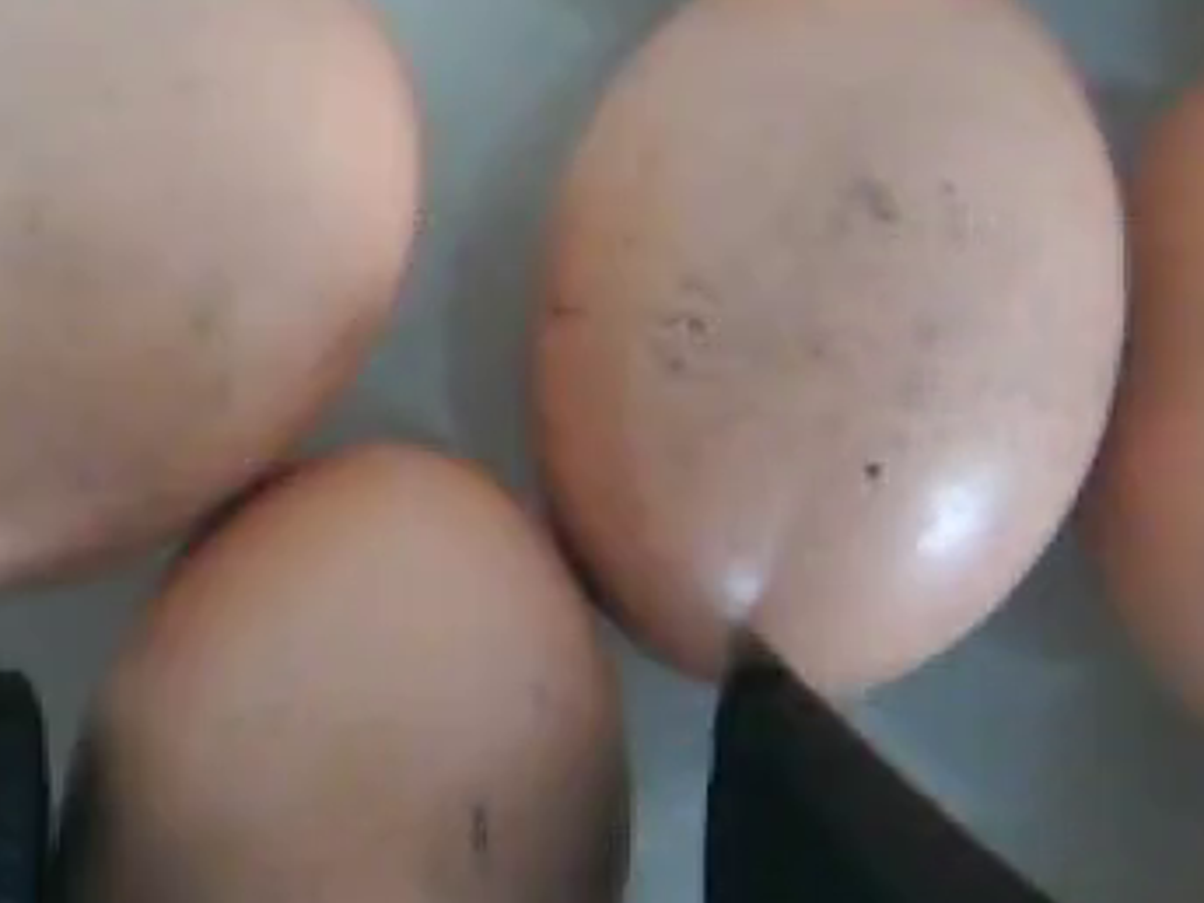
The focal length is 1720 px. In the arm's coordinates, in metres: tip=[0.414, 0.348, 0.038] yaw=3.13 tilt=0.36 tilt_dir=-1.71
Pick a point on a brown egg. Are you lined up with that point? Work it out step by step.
Brown egg: pixel (57, 260)
Spot straight below the gripper: (400, 790)
Offset right in the image ≈ -0.023 m
Offset up in the image ≈ 0.036 m
Image right, in the arm's axes = (cos(yaw), sin(yaw)) = (cos(3.13), sin(3.13)) = (-1.000, 0.012)
Image up, in the arm's axes = (-sin(yaw), cos(yaw)) = (-0.012, -1.000)
Move = offset right × image right + offset up × image up = -0.023 × (-1.000, 0.012) + 0.036 × (-0.012, -1.000) = (0.023, -0.036) m
Goal = tip + move = (0.414, 0.348) + (0.023, -0.036) = (0.437, 0.312) m
Length of the move = √(0.023² + (-0.036)²) = 0.043 m
Lined up (within 0.02 m)? 0.043 ≥ 0.02, so no
